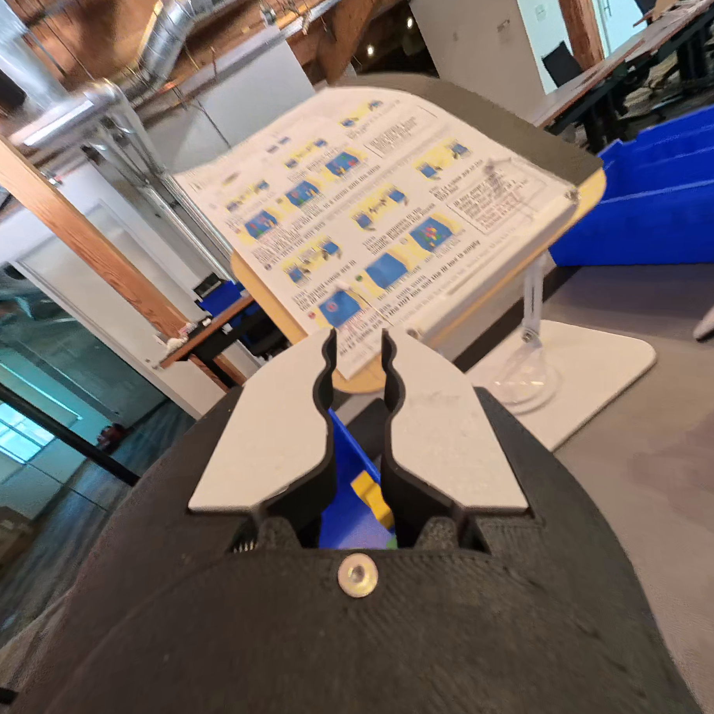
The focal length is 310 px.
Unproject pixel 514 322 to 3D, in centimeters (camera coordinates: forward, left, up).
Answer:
(48.0, -24.4, 5.5)

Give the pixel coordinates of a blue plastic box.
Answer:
(342, 505)

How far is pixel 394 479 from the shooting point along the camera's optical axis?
0.229 ft

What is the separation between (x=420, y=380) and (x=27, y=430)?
706.0 centimetres

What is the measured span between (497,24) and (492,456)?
7513mm

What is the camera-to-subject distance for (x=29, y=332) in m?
4.287

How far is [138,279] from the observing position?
2.231m

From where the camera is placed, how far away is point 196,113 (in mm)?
3708

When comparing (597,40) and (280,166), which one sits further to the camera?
(597,40)

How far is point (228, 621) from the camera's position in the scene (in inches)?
1.76

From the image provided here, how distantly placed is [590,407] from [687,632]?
172 millimetres

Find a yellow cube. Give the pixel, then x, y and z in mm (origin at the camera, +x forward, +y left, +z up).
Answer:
(369, 493), at (365, -15, -158)

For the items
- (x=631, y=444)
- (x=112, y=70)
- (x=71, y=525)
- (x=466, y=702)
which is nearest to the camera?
(x=466, y=702)

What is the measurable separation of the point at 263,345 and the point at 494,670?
9.410ft

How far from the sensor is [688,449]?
0.778 feet

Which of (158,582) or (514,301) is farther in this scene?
(514,301)

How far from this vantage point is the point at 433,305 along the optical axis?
276mm

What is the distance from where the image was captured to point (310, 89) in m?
4.070

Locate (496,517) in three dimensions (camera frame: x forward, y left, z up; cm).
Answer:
(6.1, -2.7, -3.1)
